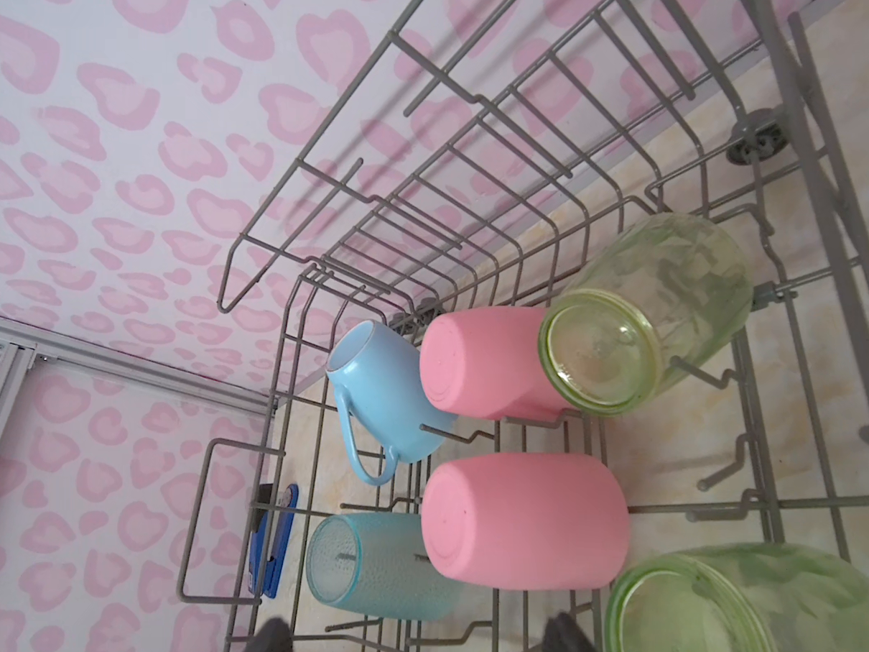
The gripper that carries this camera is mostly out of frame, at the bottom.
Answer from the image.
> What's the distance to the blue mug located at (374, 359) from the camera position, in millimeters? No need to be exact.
The depth of the blue mug located at (374, 359) is 385 millimeters.
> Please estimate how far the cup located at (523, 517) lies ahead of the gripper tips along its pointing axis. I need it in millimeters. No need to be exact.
Along the tool axis, the cup located at (523, 517) sits beyond the tool tip by 132 millimeters.
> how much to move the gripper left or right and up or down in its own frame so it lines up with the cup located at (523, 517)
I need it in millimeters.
The alignment correction needed for the cup located at (523, 517) in the end effector's frame is 61 millimeters right and 92 millimeters down.
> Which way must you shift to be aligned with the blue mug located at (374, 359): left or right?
Relative to my fingers, the blue mug located at (374, 359) is on my left.
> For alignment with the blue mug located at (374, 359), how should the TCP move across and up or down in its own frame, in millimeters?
To line the gripper up with the blue mug located at (374, 359) in its own frame, it should move 25 millimeters left and 79 millimeters down.
